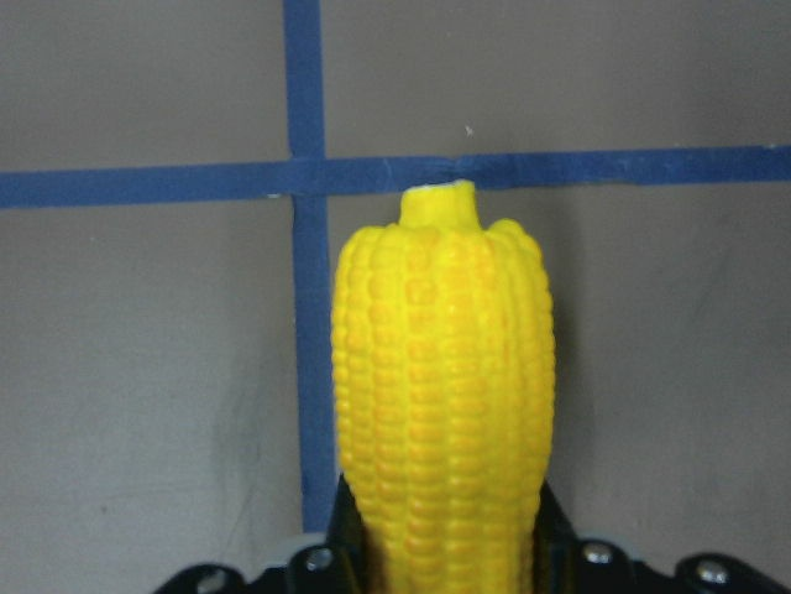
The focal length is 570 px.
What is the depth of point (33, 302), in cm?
16.1
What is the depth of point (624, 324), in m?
0.162
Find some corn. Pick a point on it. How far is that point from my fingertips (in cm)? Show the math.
Where the fingertips would meet: at (440, 506), depth ~ 16.0 cm
Corn: at (443, 343), depth ~ 11.8 cm
Forward = object depth - fingertip depth = 11.8 - 16.0 = -4.2 cm
Right of the fingertips ~ -0.3 cm
Down from the fingertips ~ -4.9 cm
Total distance = sqrt(forward**2 + right**2 + down**2) = sqrt((-4.2)**2 + (-0.3)**2 + (-4.9)**2) = 6.5 cm
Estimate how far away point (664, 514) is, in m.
0.167
